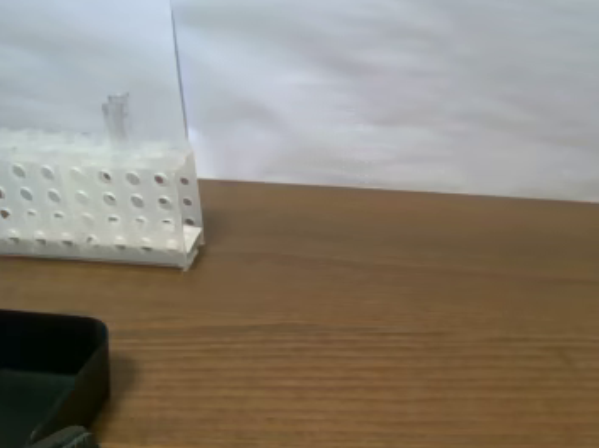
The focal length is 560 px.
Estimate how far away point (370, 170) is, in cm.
61.3
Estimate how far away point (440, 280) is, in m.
0.468
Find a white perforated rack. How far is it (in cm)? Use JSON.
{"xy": [70, 196], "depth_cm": 43.9}
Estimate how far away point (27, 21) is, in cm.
53.9
